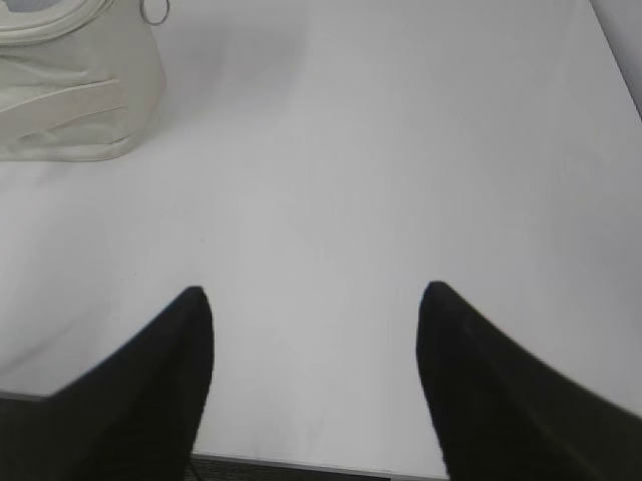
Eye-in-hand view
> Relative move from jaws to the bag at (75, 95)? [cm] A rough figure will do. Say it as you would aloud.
left nineteen centimetres, up zero centimetres, forward thirty-two centimetres
